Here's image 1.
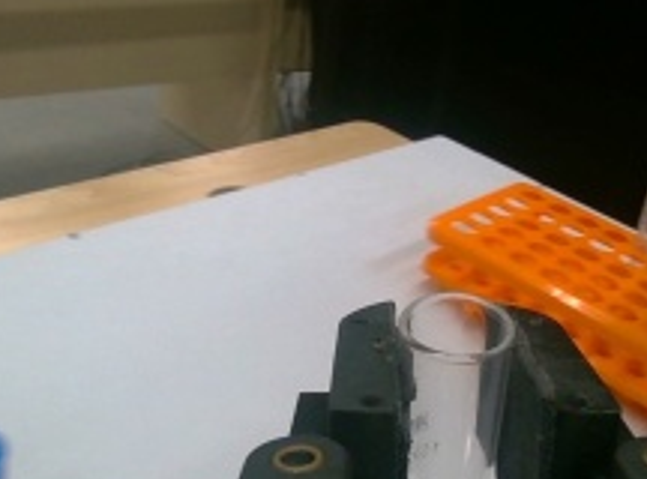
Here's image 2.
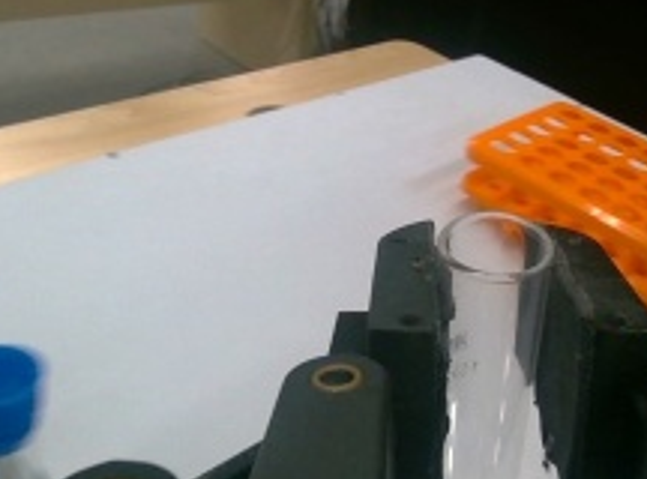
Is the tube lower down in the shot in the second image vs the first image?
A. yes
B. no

B

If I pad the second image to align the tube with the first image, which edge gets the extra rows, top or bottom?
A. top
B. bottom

A

